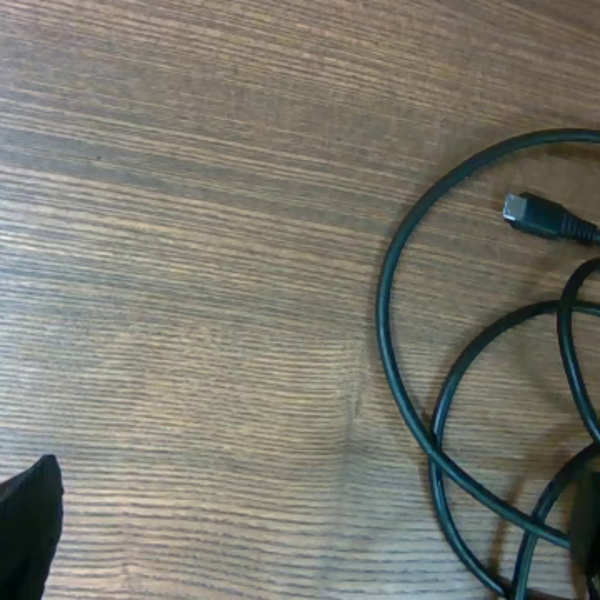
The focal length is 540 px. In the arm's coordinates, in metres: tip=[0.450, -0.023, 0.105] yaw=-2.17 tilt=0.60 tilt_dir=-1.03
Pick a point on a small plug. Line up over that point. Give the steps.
Small plug: pixel (535, 215)
Spot straight below the gripper: (242, 421)
Error right in the image ≈ 0.122 m
Error up in the image ≈ 0.086 m
Image right, in the arm's axes = (cos(yaw), sin(yaw)) = (cos(-2.17), sin(-2.17)) = (-0.564, -0.826)
Image up, in the arm's axes = (-sin(yaw), cos(yaw)) = (0.826, -0.564)
Move = error right × image right + error up × image up = 0.122 × (-0.564, -0.826) + 0.086 × (0.826, -0.564) = (0.002, -0.149) m
Goal = tip + move = (0.450, -0.023) + (0.002, -0.149) = (0.452, -0.172) m
Distance to move = √(0.002² + (-0.149)²) = 0.149 m
Lined up before the move (within 0.02 m)? 0.149 ≥ 0.02, so no
